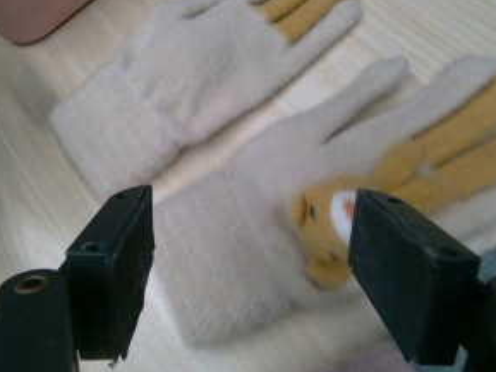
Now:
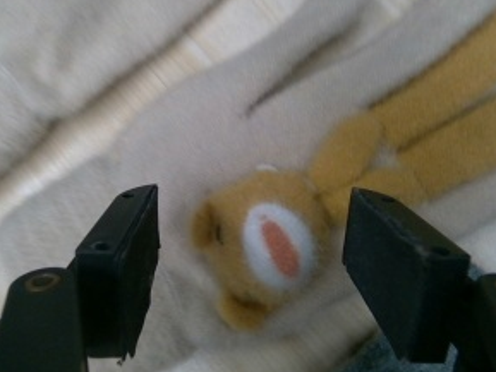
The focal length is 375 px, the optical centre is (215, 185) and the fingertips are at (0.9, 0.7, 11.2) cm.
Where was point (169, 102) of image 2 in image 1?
[268, 134]
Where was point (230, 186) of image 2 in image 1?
[318, 184]
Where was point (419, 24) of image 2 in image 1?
[443, 86]
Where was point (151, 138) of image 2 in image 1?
[257, 157]
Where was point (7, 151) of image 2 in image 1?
[152, 166]
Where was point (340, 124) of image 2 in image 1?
[392, 148]
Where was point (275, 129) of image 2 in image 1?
[346, 151]
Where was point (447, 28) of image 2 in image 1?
[462, 88]
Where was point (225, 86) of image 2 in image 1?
[309, 124]
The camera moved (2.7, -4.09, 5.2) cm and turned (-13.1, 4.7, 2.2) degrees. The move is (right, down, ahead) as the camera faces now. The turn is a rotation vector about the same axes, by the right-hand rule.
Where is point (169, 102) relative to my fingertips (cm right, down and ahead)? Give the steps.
In image 1: (268, 134)
Lens distortion: small
With the camera's turn undone = (268, 134) rotated by (13.1, -4.7, -2.2) degrees = (235, 41)
Parallax in x = 235 - 169 = 66 px
Pixels from centre = 235 - 215 = 20 px
Depth = (focal length * move right - pixels from centre * move ahead) / parallax = (375 * 2.7 - 20 * 5.2) / 66 = (1012.5 - 104) / 66 = 908.5 / 66 = 13.8 cm
Right of the camera = (x - centre x) * depth / focal length = (169 - 215) * 13.8 / 375 = -1.7 cm
Down from the camera = (y - centre y) * depth / focal length = (102 - 185) * 13.8 / 375 = -3.1 cm
From the fingertips = (right, down, depth) - fingertips = (-1.7, -3.1, 13.8) - (0.9, 0.7, 11.2) = (-2.6, -3.8, 2.6) cm
Would closing now pinch that exact spot? no
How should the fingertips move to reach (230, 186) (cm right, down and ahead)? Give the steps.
In image 1: (318, 184)
Lens distortion: small
With the camera's turn undone = (318, 184) rotated by (13.1, -4.7, -2.2) degrees = (286, 94)
Parallax in y = 94 - 186 = -92 px
Pixels from centre = 94 - 185 = -91 px
Depth = (focal length * move down - pixels from centre * move ahead) / parallax = (375 * (-4.09) - (-91) * 5.2) / (-92) = (-1533.75 - (-473.2)) / (-92) = -1060.55 / (-92) = 11.5 cm
Right of the camera = (x - centre x) * depth / focal length = (230 - 215) * 11.5 / 375 = 0.5 cm
Down from the camera = (y - centre y) * depth / focal length = (186 - 185) * 11.5 / 375 = 0.0 cm
From the fingertips = (right, down, depth) - fingertips = (0.5, 0.0, 11.5) - (0.9, 0.7, 11.2) = (-0.4, -0.7, 0.3) cm
Would closing now pinch that exact spot? yes
